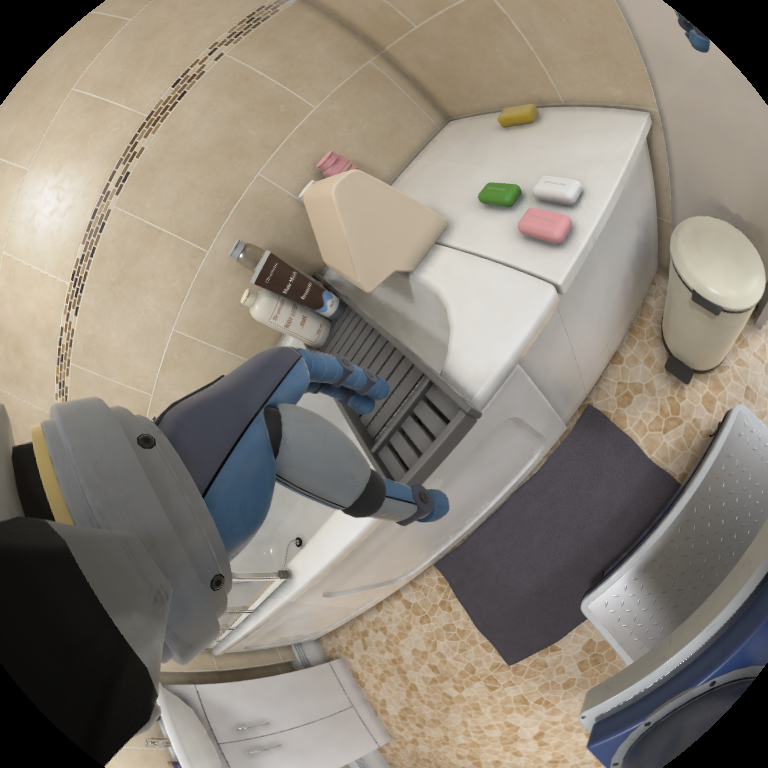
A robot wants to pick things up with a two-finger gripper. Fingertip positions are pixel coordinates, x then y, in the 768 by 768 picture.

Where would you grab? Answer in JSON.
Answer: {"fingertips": [[504, 213], [522, 186]]}

